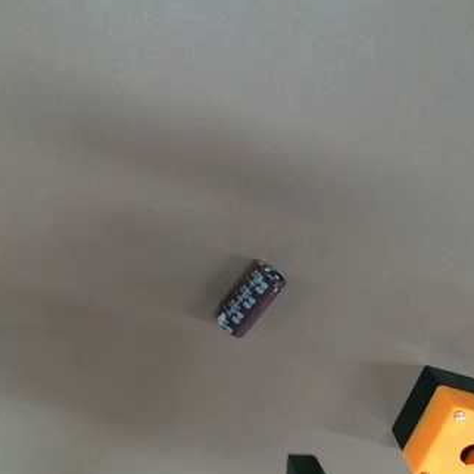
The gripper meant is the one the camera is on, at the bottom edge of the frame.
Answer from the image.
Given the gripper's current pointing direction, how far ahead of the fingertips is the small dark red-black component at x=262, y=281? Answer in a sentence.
Moving straight along its axis, the tool tip reaches the level of the small dark red-black component at x=262, y=281 after 29.9 centimetres.

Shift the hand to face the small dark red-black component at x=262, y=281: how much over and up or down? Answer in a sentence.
Centering the claw on the small dark red-black component at x=262, y=281 means moving it 9.4 centimetres to the right and 0.9 centimetres up.

